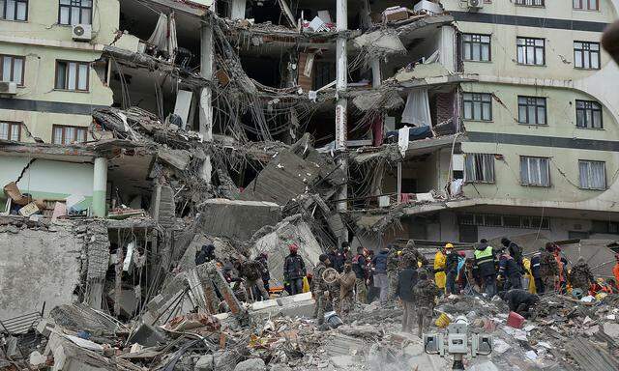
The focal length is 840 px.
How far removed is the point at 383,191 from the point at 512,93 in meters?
6.98

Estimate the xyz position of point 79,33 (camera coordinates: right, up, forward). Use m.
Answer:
(-8.59, 5.70, 31.39)

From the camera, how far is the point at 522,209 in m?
35.2

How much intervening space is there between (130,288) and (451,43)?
1754 cm

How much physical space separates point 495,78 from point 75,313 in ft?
69.3

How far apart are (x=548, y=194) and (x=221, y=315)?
19.0 meters

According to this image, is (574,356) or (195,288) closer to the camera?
(574,356)

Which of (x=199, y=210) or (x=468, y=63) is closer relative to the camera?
(x=199, y=210)

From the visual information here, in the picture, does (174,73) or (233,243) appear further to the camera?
(174,73)

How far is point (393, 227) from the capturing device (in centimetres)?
3425

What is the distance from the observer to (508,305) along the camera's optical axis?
1998cm

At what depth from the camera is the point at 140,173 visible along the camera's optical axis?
3111 cm

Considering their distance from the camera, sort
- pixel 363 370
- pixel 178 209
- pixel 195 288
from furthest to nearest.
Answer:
pixel 178 209
pixel 195 288
pixel 363 370

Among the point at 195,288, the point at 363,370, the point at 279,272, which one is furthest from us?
the point at 279,272

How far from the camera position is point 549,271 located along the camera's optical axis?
810 inches

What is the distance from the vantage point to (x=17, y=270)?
25.0 metres

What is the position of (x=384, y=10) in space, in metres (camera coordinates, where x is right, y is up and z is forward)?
(3.52, 8.25, 39.44)

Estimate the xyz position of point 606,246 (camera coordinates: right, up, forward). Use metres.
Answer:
(10.62, -2.19, 29.98)

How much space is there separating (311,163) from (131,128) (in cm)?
740

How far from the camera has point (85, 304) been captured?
79.1 ft

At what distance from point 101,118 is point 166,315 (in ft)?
34.0

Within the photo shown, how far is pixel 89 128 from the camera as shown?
30.5m

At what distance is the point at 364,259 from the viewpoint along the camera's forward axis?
22.8 metres
